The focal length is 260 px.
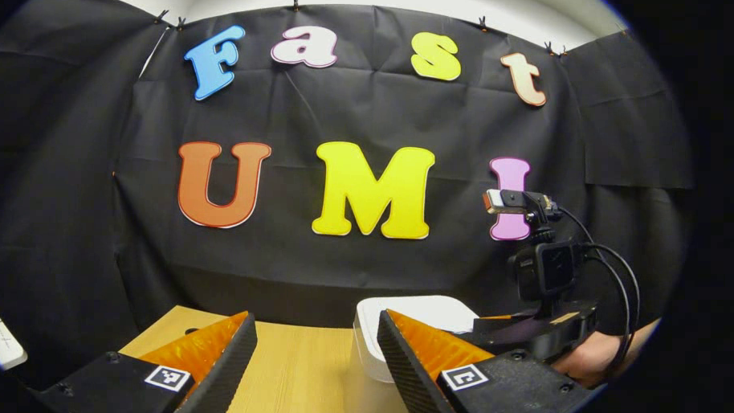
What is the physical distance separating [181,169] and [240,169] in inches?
7.72

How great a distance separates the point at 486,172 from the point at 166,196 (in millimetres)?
997

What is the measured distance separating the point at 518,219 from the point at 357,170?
1.753ft

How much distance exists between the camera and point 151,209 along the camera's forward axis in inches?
22.81

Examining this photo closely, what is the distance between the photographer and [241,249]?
25.77 inches

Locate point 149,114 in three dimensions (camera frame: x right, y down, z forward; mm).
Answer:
(-683, -351, 558)

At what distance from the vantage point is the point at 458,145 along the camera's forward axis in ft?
2.52

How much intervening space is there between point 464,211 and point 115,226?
1.11 m

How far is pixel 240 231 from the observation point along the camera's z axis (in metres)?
0.66

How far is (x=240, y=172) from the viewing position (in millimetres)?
671

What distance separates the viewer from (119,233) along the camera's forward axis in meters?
0.53

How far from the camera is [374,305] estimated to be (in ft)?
1.33

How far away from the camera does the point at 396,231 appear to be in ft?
2.40

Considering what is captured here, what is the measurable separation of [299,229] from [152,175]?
1.660ft

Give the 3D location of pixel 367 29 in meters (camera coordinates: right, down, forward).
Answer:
(0.037, -0.717, 0.719)

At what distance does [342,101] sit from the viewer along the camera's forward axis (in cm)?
73.1

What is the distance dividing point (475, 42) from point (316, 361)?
137.2 centimetres

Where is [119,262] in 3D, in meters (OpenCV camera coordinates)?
(-0.779, 0.209, 0.516)
